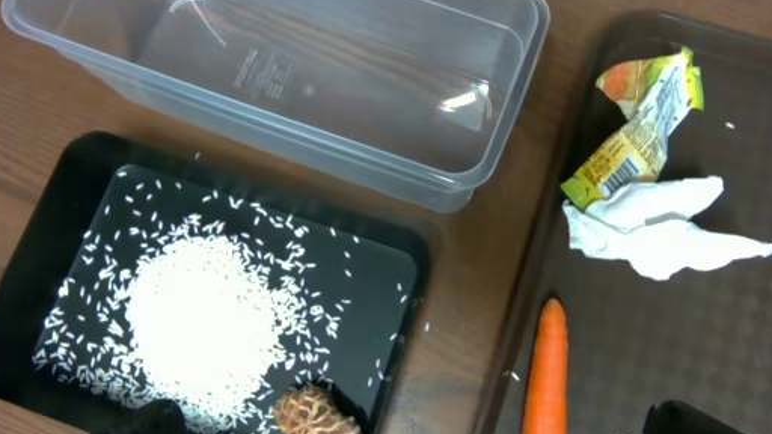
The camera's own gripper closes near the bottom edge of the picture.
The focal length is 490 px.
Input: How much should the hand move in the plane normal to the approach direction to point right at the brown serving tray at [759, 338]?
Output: right 235 millimeters / down 128 millimeters
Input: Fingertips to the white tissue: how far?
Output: around 277 millimeters
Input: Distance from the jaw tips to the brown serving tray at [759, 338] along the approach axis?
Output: around 206 millimeters
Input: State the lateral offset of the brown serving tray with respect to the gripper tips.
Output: right 235 millimeters
